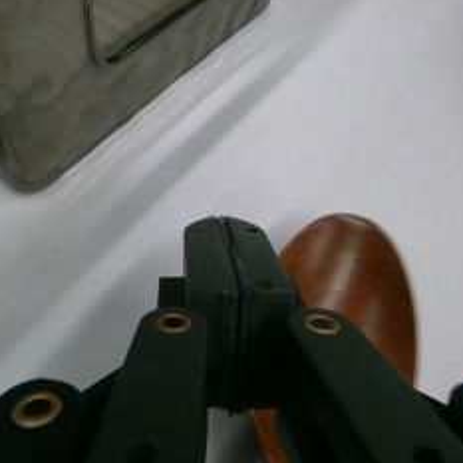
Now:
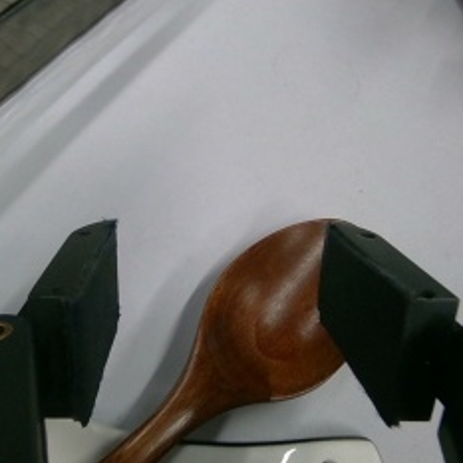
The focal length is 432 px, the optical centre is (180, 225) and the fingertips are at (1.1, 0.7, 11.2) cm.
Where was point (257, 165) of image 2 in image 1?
[375, 222]
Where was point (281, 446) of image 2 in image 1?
out of view
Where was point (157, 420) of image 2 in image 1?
out of view
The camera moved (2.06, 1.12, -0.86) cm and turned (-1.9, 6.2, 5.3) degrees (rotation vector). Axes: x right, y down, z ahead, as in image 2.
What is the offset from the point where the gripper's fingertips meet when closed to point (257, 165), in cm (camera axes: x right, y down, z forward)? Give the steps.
In image 1: (375, 222)
Lens distortion: small
Without the rotation = (375, 222) rotated by (1.9, -6.2, -5.3) degrees = (320, 193)
Disparity in x = 320 - 257 = 63 px
Pixels from centre = 320 - 180 = 140 px
Depth = (focal length * move right - pixels from centre * move ahead) / disparity = (432 * 2.06 - 140 * (-0.86)) / 63 = (889.92 - (-120.4)) / 63 = 1010.32 / 63 = 16.0 cm
Right of the camera = (x - centre x) * depth / focal length = (257 - 180) * 16.0 / 432 = 2.9 cm
Down from the camera = (y - centre y) * depth / focal length = (165 - 225) * 16.0 / 432 = -2.2 cm
From the fingertips = (right, down, depth) - fingertips = (2.9, -2.2, 16.0) - (1.1, 0.7, 11.2) = (1.8, -2.9, 4.8) cm
Between the fingers? no
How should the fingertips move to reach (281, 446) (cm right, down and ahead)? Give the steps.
In image 1: out of view, so can't triangulate
Depth ~ 10.5 cm
Right of the camera = (x - centre x) * depth / focal length = (281 - 180) * 10.5 / 432 = 2.5 cm
Down from the camera = (y - centre y) * depth / focal length = (446 - 225) * 10.5 / 432 = 5.4 cm
From the fingertips = (right, down, depth) - fingertips = (2.5, 5.4, 10.5) - (1.1, 0.7, 11.2) = (1.4, 4.7, -0.7) cm
Between the fingers? no
